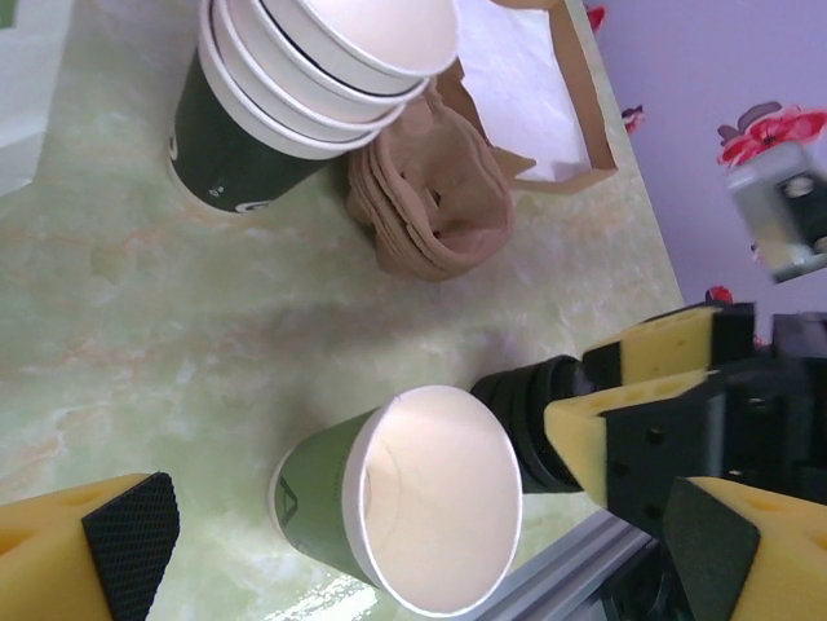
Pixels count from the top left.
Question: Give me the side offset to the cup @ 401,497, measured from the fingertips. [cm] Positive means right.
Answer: -1.0

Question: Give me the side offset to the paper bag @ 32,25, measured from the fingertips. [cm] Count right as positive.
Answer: -11.8

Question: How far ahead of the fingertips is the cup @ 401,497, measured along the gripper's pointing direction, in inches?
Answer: 4.9

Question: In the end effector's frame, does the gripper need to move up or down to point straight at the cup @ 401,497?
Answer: down

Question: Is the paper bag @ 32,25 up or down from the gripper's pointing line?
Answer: up

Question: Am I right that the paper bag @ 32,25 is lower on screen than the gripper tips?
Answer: no

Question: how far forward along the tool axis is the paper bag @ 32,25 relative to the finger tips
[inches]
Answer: 4.1

